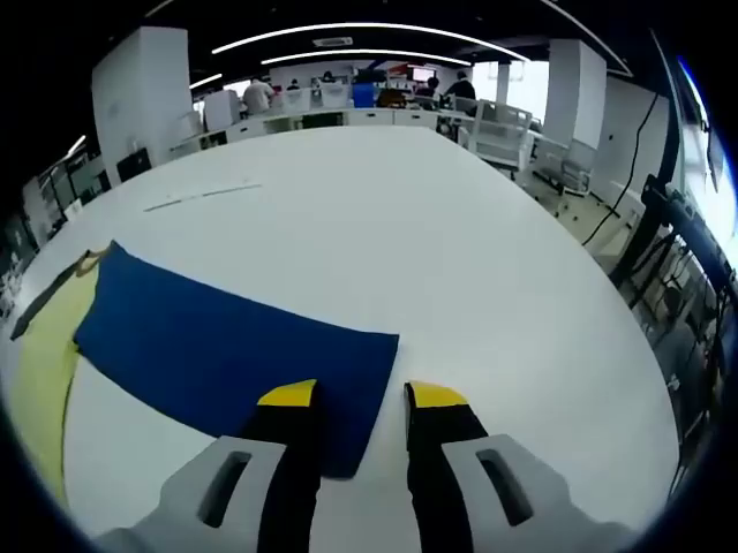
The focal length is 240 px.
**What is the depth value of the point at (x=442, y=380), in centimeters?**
Approx. 12.1cm.

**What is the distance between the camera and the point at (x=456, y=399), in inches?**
Approx. 3.4in.

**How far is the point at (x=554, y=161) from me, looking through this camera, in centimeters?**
Approx. 194.3cm.

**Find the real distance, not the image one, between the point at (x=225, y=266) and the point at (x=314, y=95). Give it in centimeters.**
Approx. 228.1cm.

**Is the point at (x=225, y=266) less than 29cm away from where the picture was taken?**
Yes.

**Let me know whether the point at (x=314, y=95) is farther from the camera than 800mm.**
Yes.

